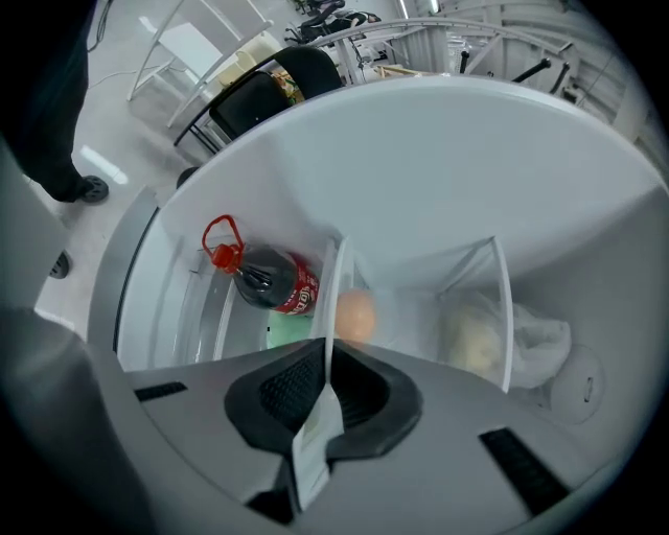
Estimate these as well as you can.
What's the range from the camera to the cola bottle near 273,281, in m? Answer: 0.218
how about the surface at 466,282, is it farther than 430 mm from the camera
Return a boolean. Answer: False
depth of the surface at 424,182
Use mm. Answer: 103
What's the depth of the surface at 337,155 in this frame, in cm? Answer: 9.8
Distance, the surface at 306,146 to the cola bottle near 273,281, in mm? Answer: 177
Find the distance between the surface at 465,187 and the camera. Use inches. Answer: 3.8
